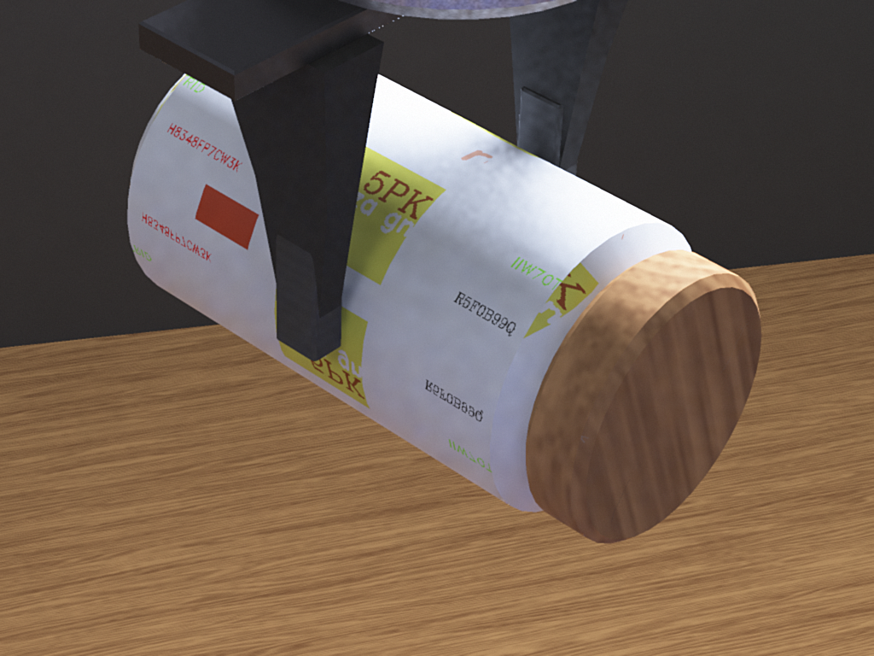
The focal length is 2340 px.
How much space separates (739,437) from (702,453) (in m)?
2.259

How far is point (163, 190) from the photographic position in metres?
0.487

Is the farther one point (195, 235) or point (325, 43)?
point (195, 235)

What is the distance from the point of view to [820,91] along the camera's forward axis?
119.57 inches

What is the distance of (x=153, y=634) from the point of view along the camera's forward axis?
236.7 cm

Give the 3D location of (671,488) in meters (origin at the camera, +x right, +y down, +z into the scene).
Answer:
(0.047, 0.032, 0.466)

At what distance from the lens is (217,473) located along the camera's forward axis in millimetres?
2659

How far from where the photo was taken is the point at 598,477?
0.440 meters

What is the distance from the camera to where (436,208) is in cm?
45.5

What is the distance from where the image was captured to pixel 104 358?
2.928m

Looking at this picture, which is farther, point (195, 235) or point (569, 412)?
point (195, 235)

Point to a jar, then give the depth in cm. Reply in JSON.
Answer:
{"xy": [475, 307], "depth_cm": 44.3}

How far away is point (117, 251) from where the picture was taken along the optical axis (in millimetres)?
2936

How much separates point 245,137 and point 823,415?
236.9cm

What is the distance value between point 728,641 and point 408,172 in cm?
192.5

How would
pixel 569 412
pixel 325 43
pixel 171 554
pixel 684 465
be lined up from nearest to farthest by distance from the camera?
pixel 325 43
pixel 569 412
pixel 684 465
pixel 171 554

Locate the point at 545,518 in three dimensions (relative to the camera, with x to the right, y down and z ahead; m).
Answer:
(0.119, 0.208, 2.553)
